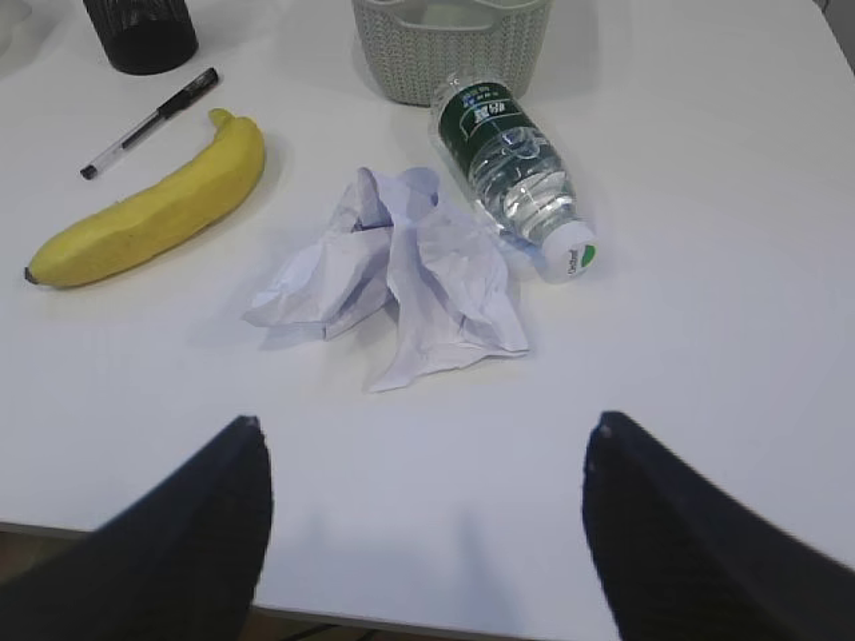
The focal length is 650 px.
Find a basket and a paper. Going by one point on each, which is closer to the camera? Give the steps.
Basket: pixel (417, 40), depth ~ 47.6 cm
Paper: pixel (398, 246), depth ~ 36.0 cm
Comparison: 36.0 < 47.6
Closer: paper
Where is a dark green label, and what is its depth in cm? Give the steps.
Location: (485, 110)
Opposite edges: (446, 146), (512, 97)
Apparent span = sqrt((512 - 446)**2 + (146 - 97)**2) = 82 px
True span ~ 5.5 cm
Depth = focal length * true span / apparent span = 650 * 5.5 / 82 = 43.6 cm
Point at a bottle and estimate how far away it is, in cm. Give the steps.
Location: (515, 172)
Opposite edges: (480, 200), (552, 147)
Apparent span = sqrt((552 - 480)**2 + (200 - 147)**2) = 89 px
True span ~ 5.7 cm
Depth = focal length * true span / apparent span = 650 * 5.7 / 89 = 41.6 cm
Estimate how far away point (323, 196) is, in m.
0.476
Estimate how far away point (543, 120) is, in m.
0.523
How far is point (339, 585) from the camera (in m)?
0.311
